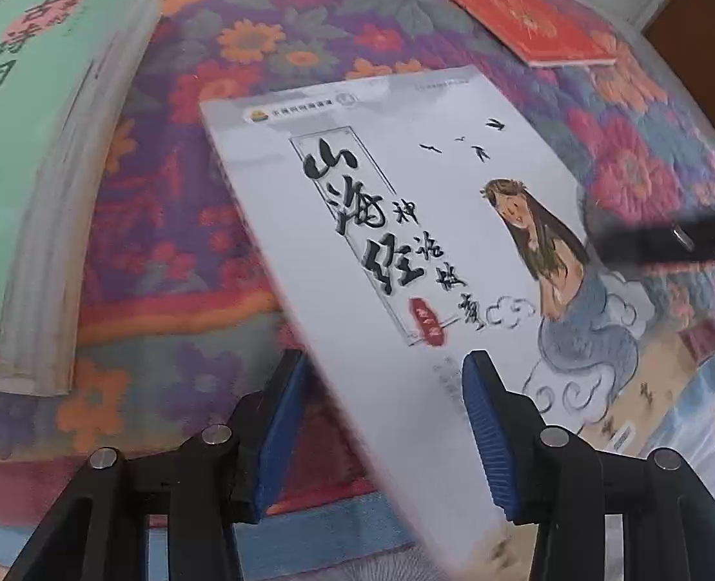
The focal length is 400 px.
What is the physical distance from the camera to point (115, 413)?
103 millimetres

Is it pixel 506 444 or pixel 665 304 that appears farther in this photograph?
pixel 665 304

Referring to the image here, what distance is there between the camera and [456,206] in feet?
0.546

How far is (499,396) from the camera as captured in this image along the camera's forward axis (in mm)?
93

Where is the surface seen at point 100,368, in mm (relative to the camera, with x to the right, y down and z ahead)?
(-83, 27, 107)

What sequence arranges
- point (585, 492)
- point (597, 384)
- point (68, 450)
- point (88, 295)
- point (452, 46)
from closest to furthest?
point (585, 492) < point (68, 450) < point (88, 295) < point (597, 384) < point (452, 46)

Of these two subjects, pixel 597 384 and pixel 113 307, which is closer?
pixel 113 307

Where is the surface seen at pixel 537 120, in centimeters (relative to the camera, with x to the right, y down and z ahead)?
(11.1, -10.4, 21.2)

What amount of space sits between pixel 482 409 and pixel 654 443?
12.8 cm

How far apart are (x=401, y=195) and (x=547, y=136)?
0.387ft

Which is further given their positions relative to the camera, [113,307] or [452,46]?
[452,46]

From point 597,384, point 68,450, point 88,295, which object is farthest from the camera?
point 597,384

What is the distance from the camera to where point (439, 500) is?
0.393ft

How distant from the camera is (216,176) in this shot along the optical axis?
146mm

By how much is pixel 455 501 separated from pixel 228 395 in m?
0.084

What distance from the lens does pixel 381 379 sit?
0.432 feet

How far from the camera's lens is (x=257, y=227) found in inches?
5.52

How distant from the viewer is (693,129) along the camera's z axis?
30.2cm

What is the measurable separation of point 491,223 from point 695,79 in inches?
24.08

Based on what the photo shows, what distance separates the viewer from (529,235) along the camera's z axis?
17.0 cm

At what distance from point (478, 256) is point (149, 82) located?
0.176 meters

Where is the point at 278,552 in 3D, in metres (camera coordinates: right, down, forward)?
(-0.025, 0.082, 0.102)

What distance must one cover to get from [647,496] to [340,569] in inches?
3.64
